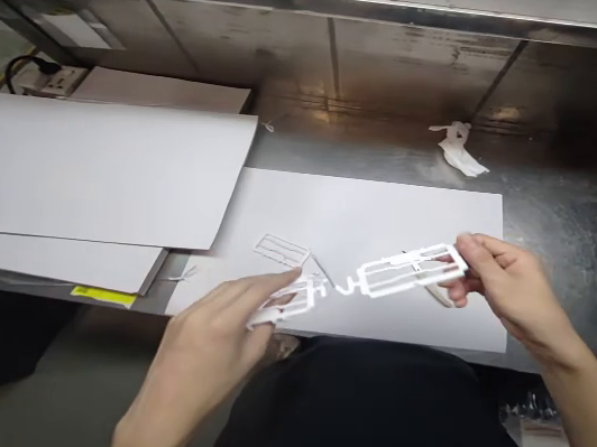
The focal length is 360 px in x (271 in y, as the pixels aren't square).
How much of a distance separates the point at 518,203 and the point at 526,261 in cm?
34.3

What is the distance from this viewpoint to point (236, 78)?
647 mm

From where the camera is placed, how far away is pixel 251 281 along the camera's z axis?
33.5 centimetres

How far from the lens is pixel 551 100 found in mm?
579

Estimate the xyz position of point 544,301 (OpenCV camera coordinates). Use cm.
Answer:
(19.6, 8.3, 27.3)

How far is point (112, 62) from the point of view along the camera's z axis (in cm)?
68.7

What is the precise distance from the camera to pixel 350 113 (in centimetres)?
65.5

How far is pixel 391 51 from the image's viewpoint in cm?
45.5

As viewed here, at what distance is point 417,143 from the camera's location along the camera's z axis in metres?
0.612

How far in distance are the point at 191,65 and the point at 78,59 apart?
23.7cm

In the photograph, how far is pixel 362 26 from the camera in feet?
1.402

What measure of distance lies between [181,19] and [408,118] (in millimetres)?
425

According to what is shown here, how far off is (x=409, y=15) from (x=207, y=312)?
351mm

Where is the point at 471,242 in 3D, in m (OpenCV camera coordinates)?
(0.148, 0.022, 0.292)

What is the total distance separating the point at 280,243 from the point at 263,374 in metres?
0.235

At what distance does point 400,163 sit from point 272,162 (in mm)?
235

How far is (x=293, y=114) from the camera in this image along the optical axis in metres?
0.671

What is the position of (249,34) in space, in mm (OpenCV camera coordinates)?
(-74, -370, 488)
